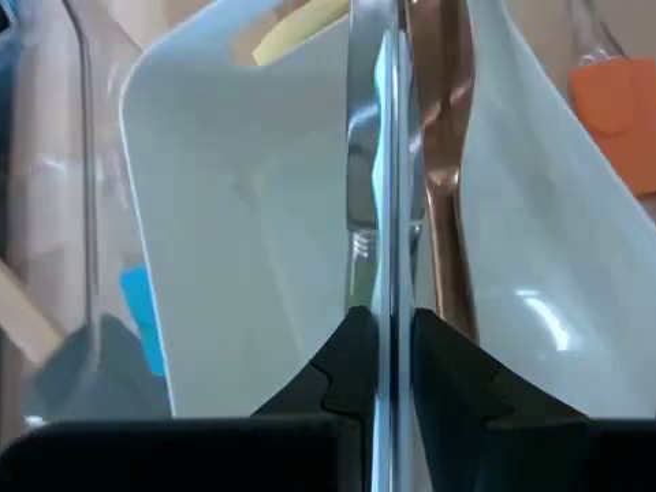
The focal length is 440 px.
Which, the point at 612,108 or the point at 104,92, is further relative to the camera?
the point at 104,92

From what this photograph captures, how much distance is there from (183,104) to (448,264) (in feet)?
0.403

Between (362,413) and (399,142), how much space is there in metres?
0.069

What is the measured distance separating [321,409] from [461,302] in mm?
115

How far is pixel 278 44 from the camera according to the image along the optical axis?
24.3cm

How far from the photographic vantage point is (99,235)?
26.8 centimetres

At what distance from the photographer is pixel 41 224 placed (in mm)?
291

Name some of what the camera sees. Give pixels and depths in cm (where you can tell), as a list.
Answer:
- copper-toned utensil (444, 152)
- white dish (241, 205): 21.0 cm
- metal utensil (376, 205)

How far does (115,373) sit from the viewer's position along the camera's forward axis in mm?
194

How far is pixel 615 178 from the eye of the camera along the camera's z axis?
0.163 meters

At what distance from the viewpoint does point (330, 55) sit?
184 millimetres

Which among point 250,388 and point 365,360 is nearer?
point 365,360

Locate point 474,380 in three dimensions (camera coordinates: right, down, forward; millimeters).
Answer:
(23, 21, 68)

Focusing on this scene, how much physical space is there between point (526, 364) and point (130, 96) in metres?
0.176

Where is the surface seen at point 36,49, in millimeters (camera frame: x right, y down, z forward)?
(-229, -154, 359)

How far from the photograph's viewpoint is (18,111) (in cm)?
34.2

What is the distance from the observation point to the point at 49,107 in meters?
0.328

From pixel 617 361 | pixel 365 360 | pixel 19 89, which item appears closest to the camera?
pixel 365 360
